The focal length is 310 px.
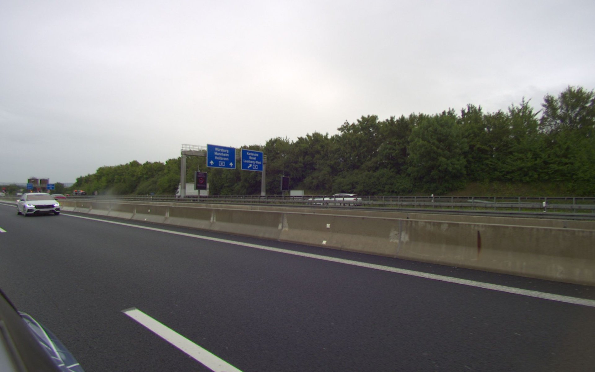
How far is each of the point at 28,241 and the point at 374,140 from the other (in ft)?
159

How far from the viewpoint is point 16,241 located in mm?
9360

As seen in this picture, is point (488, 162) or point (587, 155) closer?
point (587, 155)

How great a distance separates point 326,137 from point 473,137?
88.8 ft

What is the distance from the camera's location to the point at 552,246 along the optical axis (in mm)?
5004

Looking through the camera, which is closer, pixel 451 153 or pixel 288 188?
pixel 451 153

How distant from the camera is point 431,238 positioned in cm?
617

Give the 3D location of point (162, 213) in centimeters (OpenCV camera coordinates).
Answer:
(-585, 126, 1387)

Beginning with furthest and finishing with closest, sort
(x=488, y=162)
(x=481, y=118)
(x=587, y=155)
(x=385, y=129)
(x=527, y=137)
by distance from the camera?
(x=385, y=129)
(x=481, y=118)
(x=488, y=162)
(x=527, y=137)
(x=587, y=155)

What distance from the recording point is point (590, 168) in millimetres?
31096

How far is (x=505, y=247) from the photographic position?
537 cm

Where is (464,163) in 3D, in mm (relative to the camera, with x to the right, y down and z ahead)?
(20523, -2543, 37084)

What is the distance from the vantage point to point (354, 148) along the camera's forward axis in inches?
2031

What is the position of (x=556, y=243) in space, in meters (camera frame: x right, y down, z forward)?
(4.23, 0.91, 4.97)

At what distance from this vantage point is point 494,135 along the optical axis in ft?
128

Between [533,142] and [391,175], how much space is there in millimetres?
16539

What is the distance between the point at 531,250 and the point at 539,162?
3740 cm

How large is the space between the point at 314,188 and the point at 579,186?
34.7 meters

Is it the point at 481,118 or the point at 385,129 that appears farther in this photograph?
the point at 385,129

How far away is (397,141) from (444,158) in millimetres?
8411

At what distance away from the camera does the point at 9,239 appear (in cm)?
985

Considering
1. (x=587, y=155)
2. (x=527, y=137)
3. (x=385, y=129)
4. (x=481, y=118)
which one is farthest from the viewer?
(x=385, y=129)

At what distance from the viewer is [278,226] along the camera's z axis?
8996mm
